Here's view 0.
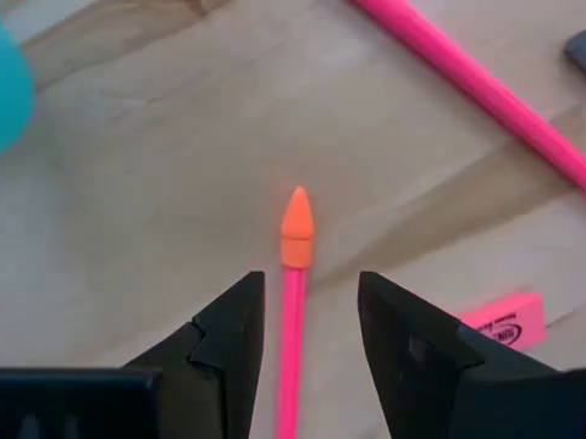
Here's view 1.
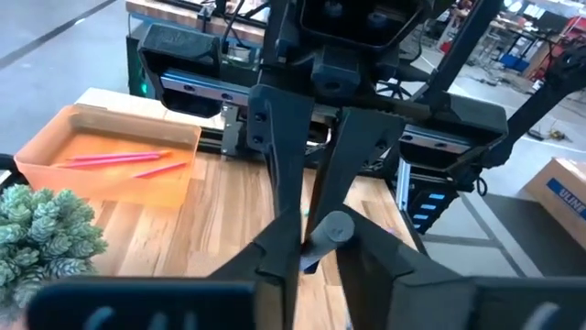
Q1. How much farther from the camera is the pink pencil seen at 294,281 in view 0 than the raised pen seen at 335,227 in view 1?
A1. 43 millimeters.

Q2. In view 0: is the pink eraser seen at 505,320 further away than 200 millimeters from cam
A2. No.

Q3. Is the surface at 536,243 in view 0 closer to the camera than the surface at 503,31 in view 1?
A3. Yes.

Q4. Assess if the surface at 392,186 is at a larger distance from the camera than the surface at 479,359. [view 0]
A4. Yes.

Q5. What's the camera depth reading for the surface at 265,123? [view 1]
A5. Approx. 154 millimeters.

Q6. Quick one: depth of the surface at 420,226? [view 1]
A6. Approx. 916 millimeters.

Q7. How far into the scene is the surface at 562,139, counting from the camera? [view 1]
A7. Approx. 4351 millimeters.

